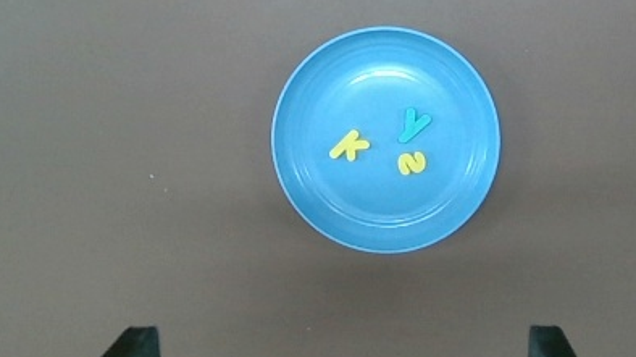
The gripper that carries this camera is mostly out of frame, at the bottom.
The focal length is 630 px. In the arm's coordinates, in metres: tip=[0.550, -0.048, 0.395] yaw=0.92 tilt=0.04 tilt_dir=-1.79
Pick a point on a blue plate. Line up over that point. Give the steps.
Blue plate: at (386, 121)
Going straight down, the gripper lands at: (392, 126)
Gap right in the picture: about -0.005 m
Gap up in the picture: about 0.005 m
Picture right, in the arm's axes = (cos(yaw), sin(yaw)) = (cos(0.92), sin(0.92)) = (0.606, 0.796)
Picture up, in the arm's axes = (-sin(yaw), cos(yaw)) = (-0.796, 0.606)
Move = gap right * picture right + gap up * picture up = -0.005 * (0.606, 0.796) + 0.005 * (-0.796, 0.606) = (-0.007, -0.001) m
Target = tip + move = (0.550, -0.048) + (-0.007, -0.001) = (0.543, -0.049) m
Length of the move = sqrt((-0.007)^2 + (-0.001)^2) = 0.007 m
Lined up before the move (within 0.02 m)? 0.007 < 0.02, so yes
